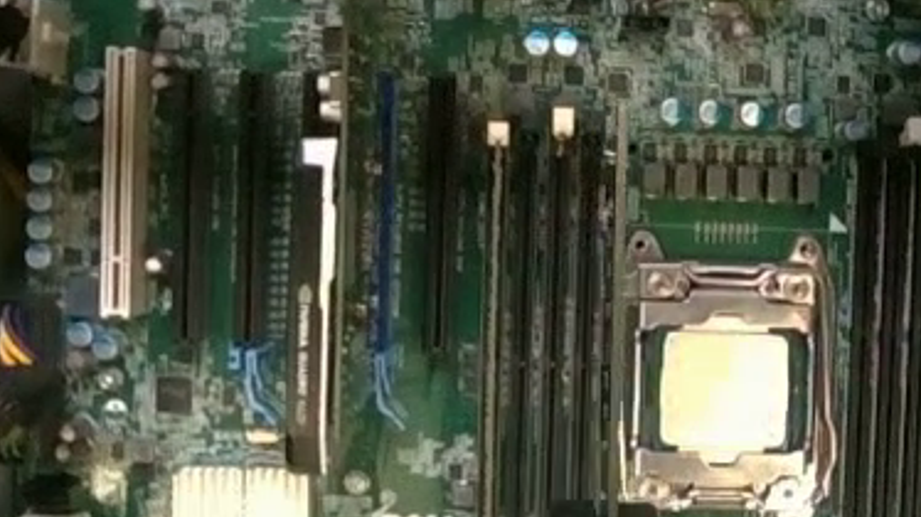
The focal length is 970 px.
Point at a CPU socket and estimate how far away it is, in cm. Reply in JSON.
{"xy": [725, 422], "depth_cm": 32.1}
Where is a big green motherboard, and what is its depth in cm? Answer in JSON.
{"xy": [424, 173], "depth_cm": 32.2}
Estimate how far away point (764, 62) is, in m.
0.326
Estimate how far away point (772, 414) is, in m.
0.322
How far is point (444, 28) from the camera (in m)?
0.322
